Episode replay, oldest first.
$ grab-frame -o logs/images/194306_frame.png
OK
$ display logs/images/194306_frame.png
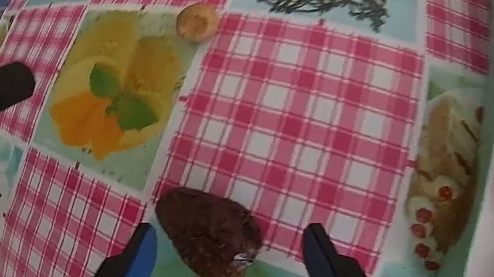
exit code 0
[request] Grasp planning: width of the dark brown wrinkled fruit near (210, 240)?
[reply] 34 millimeters.
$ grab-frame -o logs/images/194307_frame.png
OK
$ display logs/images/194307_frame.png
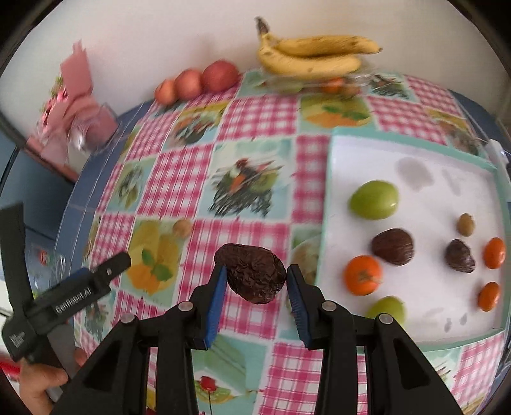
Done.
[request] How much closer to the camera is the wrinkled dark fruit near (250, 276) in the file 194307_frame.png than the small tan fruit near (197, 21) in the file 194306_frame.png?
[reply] 41 millimeters.
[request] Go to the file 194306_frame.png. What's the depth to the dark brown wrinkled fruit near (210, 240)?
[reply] 118 millimeters.
